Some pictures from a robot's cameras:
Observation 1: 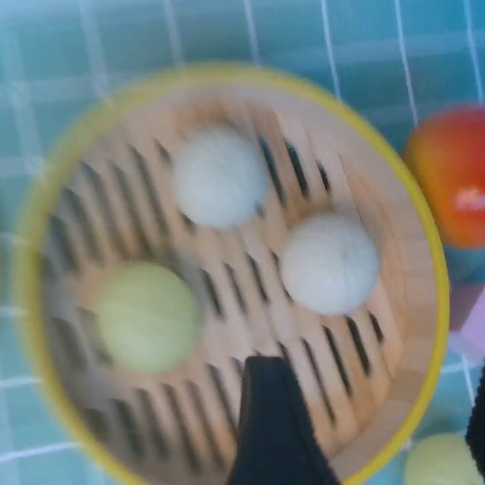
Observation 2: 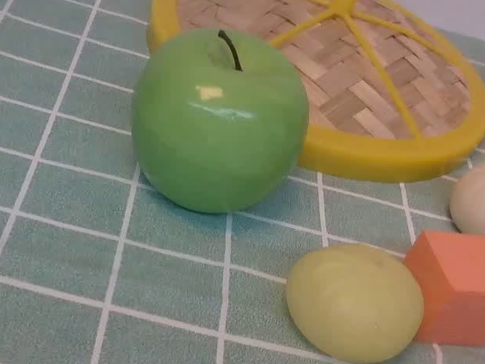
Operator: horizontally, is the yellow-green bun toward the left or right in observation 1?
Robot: Left.
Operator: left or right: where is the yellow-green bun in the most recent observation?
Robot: Right.
